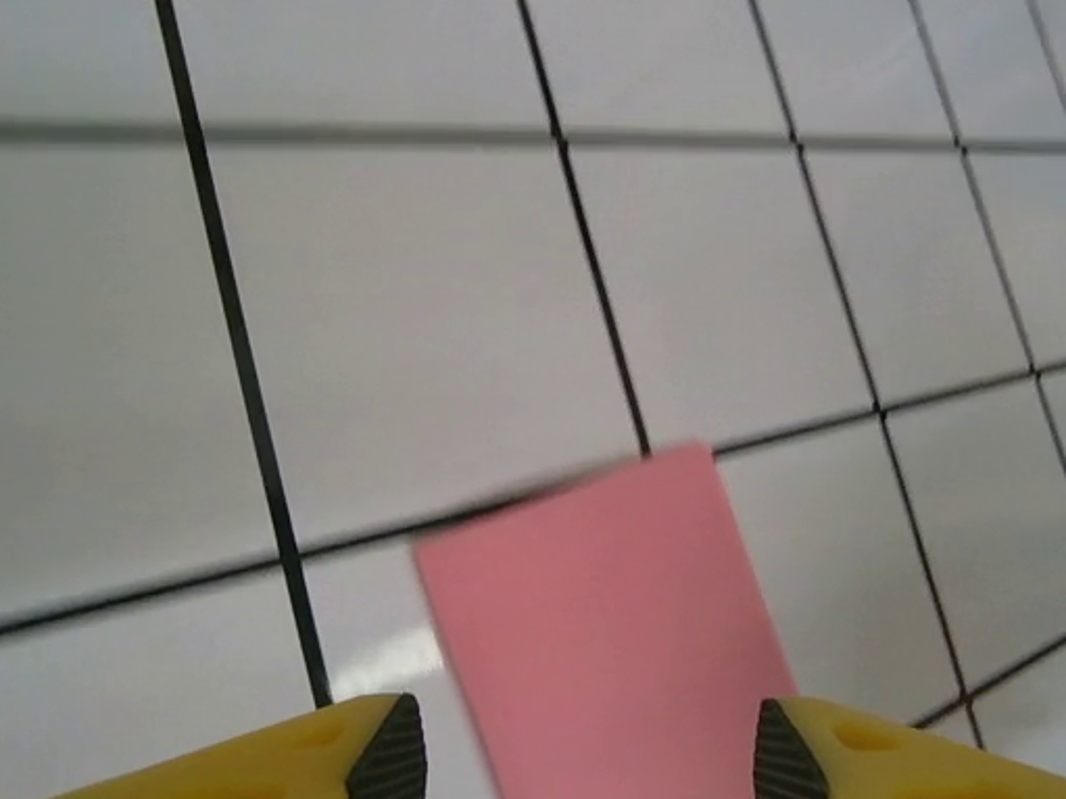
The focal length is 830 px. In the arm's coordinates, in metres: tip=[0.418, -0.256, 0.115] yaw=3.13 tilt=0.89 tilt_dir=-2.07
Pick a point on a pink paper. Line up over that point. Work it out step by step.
Pink paper: pixel (603, 616)
Spot straight below the gripper: (350, 708)
Offset right in the picture ≈ 0.063 m
Offset up in the picture ≈ 0.022 m
Picture right, in the arm's axes = (cos(yaw), sin(yaw)) = (cos(3.13), sin(3.13)) = (-1.000, 0.012)
Picture up, in the arm's axes = (-sin(yaw), cos(yaw)) = (-0.012, -1.000)
Move = offset right × picture right + offset up × picture up = 0.063 × (-1.000, 0.012) + 0.022 × (-0.012, -1.000) = (-0.063, -0.021) m
Goal = tip + move = (0.418, -0.256) + (-0.063, -0.021) = (0.355, -0.277) m
Length of the move = √((-0.063)² + (-0.021)²) = 0.066 m
Lined up before moving (within 0.02 m)? 0.066 ≥ 0.02, so no
